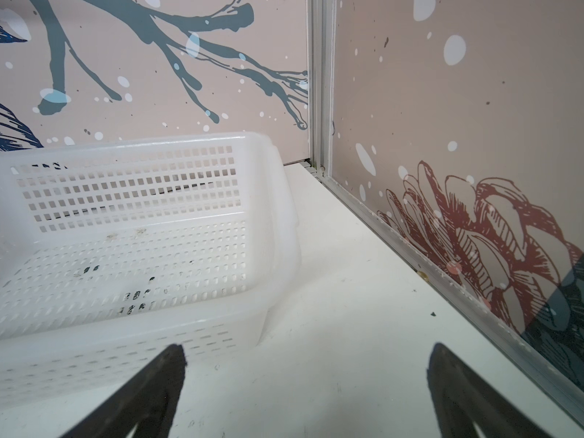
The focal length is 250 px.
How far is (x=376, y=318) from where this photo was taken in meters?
0.23

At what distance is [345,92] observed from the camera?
0.41 m

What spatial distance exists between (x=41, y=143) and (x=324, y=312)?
18.37 inches

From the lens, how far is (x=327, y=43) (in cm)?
42.0

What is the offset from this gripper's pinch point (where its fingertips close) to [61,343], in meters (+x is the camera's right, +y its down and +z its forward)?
(-0.110, 0.003, 0.022)

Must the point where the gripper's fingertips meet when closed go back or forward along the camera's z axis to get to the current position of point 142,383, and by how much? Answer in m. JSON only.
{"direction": "back", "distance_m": 0.019}

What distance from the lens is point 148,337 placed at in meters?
0.12

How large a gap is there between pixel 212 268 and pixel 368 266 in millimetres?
179

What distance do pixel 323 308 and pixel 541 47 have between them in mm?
256

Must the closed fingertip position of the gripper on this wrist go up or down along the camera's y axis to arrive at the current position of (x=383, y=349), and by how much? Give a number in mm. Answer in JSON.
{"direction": "down", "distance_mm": 54}

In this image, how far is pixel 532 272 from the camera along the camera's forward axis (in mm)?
217

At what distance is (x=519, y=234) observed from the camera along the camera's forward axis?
217 millimetres

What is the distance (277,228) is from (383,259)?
0.551ft

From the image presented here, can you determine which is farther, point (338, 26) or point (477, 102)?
point (338, 26)

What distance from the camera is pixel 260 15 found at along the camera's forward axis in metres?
0.40

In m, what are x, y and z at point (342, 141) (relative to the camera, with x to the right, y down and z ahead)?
(0.099, -0.137, 0.462)

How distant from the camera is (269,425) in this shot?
17.3cm

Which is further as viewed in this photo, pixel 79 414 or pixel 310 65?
pixel 310 65

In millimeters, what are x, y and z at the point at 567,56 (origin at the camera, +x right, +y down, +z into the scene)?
(186, -102, 153)

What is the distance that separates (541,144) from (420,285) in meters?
0.15

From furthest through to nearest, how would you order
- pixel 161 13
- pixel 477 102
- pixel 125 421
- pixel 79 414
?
1. pixel 161 13
2. pixel 477 102
3. pixel 79 414
4. pixel 125 421

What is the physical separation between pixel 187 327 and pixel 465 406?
11.4 centimetres

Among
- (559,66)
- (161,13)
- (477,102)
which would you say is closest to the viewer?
(559,66)

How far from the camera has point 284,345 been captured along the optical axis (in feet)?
0.71

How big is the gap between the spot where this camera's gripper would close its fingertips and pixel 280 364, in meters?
0.12

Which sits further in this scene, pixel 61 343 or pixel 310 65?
pixel 310 65

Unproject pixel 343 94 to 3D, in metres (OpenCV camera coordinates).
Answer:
(0.091, -0.201, 0.420)
